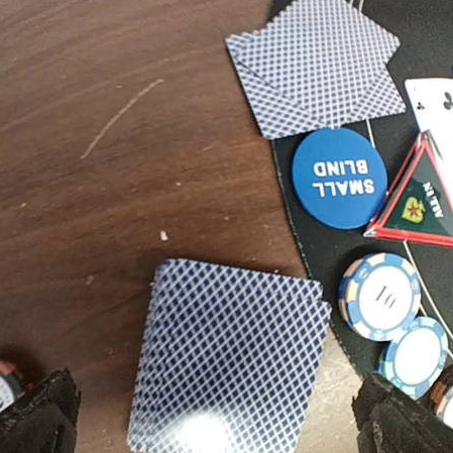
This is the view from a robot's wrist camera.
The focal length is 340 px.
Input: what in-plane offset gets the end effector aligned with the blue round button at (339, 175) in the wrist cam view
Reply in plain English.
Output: Shift 5.6cm to the right and 4.5cm up.
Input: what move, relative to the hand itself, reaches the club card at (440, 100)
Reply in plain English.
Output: Move 13.1cm to the right, 8.5cm up and 11.3cm forward.
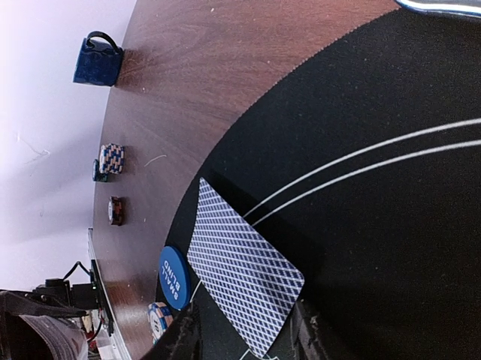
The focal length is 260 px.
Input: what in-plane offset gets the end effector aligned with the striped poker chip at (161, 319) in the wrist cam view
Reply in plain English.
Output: Shift 6.9cm to the left and 9.0cm down.
